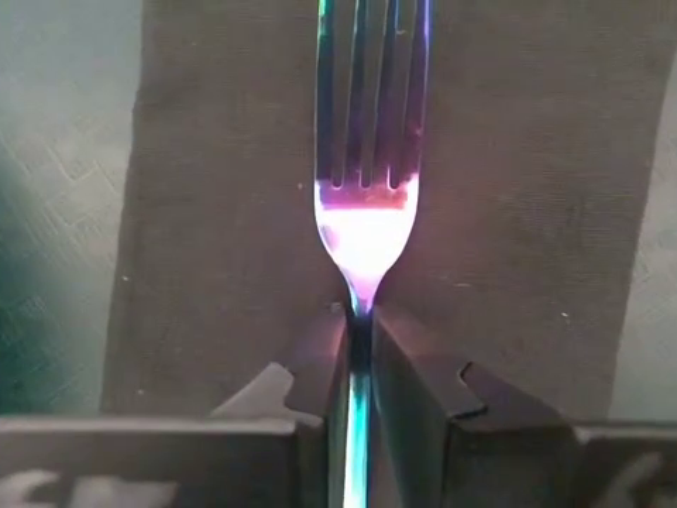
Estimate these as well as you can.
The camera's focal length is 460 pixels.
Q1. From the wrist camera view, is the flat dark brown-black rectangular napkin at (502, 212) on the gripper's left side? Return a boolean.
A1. False

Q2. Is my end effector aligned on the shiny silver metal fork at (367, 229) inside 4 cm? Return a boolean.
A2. True

